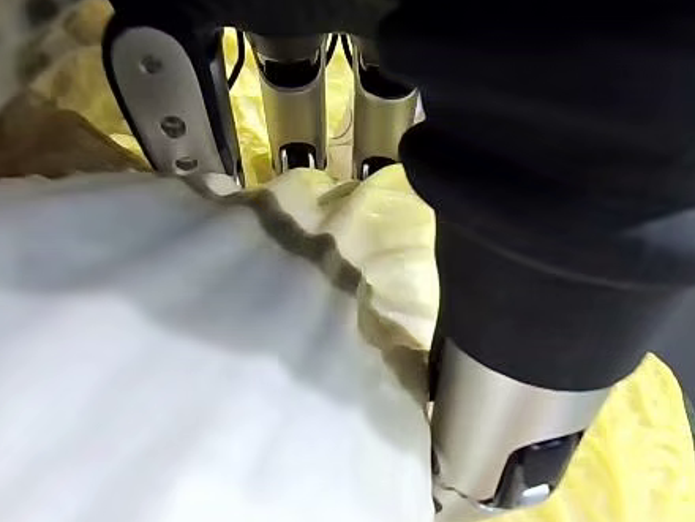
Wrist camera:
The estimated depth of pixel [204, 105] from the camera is 99 mm.
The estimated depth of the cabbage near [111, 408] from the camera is 71 mm.
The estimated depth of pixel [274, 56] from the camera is 131 mm.
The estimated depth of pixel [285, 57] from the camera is 131 mm.
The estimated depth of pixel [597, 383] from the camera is 66 mm.
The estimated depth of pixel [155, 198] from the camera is 96 mm.
